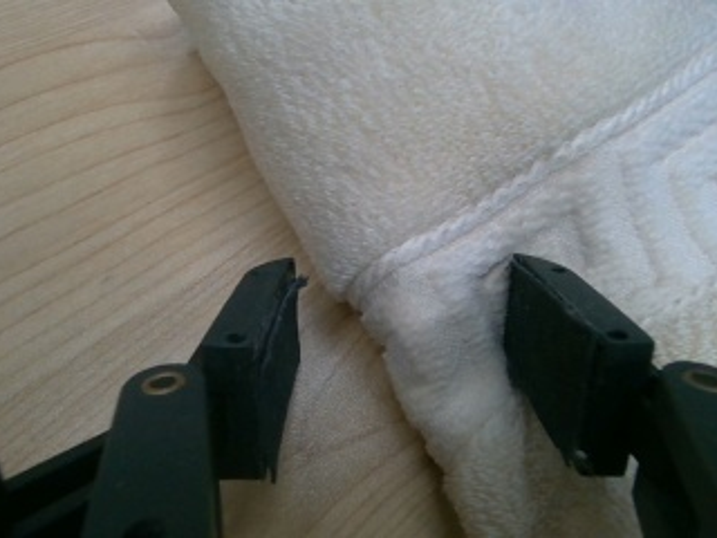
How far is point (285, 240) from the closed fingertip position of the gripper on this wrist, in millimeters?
33

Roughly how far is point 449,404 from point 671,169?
0.096 meters

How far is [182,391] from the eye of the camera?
6.4 cm

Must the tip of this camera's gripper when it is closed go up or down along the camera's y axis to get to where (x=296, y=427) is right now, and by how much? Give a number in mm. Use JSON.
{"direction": "down", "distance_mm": 27}

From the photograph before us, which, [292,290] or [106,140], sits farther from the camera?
[106,140]

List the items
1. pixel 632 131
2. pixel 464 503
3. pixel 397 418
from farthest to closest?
pixel 632 131, pixel 397 418, pixel 464 503

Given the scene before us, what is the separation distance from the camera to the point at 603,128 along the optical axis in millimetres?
123

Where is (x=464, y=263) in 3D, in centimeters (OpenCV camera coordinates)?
(2.1, -0.1, 9.7)

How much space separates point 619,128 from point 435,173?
60mm

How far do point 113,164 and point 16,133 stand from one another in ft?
0.087

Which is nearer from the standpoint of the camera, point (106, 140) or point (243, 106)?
point (243, 106)

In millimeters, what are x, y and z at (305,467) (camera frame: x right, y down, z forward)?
(-11, 42, 104)

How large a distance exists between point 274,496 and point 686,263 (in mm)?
113

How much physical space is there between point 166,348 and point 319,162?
0.054m

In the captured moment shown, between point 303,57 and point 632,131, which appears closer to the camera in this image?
point 303,57

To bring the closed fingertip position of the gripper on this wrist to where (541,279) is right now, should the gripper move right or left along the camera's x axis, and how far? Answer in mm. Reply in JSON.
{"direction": "right", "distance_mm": 24}

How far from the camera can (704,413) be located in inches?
2.38

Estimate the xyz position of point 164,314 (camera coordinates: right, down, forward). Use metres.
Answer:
(-0.045, 0.011, 0.112)

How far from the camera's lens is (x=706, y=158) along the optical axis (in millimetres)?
138

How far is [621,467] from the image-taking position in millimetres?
76

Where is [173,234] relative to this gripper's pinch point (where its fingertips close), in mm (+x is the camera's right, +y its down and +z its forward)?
(-55, -16, 7)

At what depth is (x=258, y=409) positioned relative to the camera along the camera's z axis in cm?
7.1

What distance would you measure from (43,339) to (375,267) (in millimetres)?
74

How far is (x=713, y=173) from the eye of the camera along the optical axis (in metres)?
0.137

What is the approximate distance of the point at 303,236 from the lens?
0.098 m

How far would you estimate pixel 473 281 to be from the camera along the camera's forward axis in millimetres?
98

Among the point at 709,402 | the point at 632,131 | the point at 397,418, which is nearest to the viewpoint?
the point at 709,402
